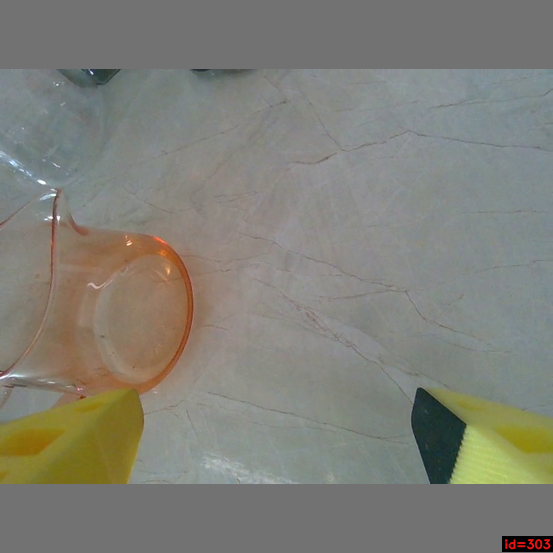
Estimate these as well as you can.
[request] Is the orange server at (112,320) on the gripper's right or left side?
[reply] Left
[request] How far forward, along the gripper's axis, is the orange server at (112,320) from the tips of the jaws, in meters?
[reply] About 0.133 m
